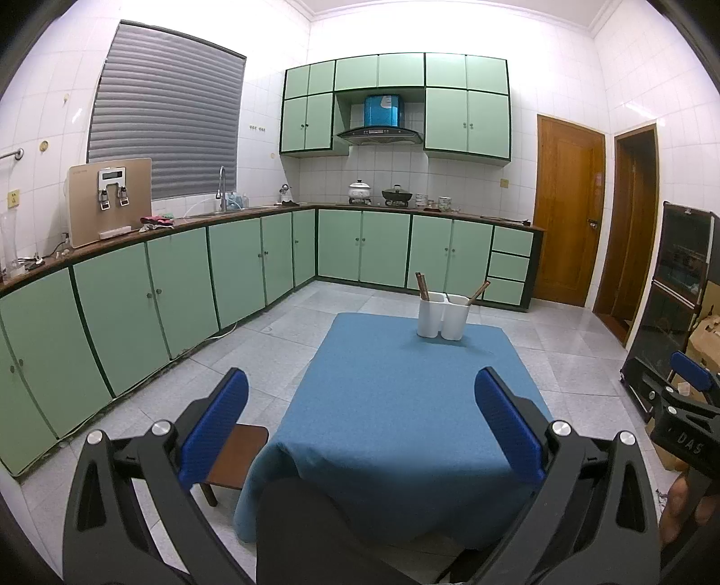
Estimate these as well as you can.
Of the spot at column 408, row 436 and the spot at column 276, row 75, which one is farther from the camera? Reply in plain English.
I think the spot at column 276, row 75.
What's the distance to the spot at column 363, row 87 from the camera position in feet? Reply in plain English.
About 7 ft.
the depth at the spot at column 261, row 91 in feet? Reply in plain English.
Around 7 ft.
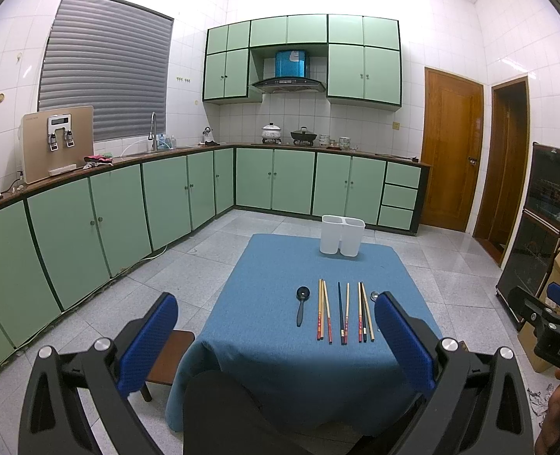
Of the spot at column 340, row 161 and the spot at column 214, row 255, which one is farther from the camera? Reply in plain English.
I think the spot at column 340, row 161.
What's the distance to the spot at column 255, row 103 from the camera position in feet? Reply in plain English.
About 9 ft.
the depth at the spot at column 220, row 240 in feet? Reply in plain English.
Around 7 ft.
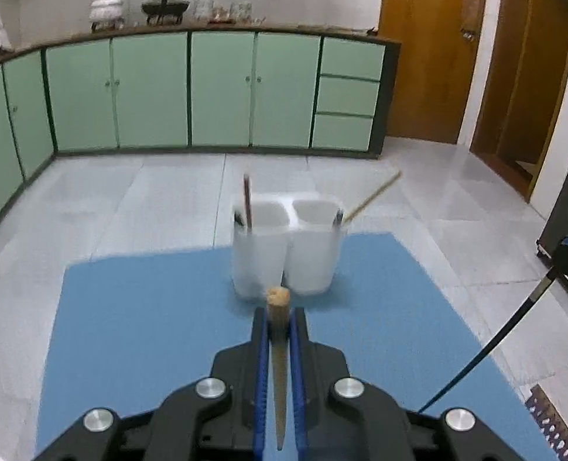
Of the spot at column 481, row 299 and the spot at column 413, row 14, which one is farther from the camera? Reply in plain English.
I think the spot at column 413, row 14.
What's the distance to the spot at column 385, row 173 from the camera position in feet? Reply in plain English.
About 7 ft.
the depth at the spot at column 163, row 260 in feet? Reply in plain English.
Around 2 ft.
